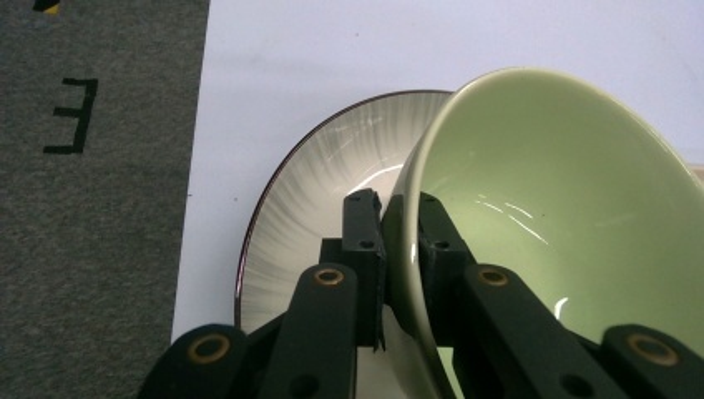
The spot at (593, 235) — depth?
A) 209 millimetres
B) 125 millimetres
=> B
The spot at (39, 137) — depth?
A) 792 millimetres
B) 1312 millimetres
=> A
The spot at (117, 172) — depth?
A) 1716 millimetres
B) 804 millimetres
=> B
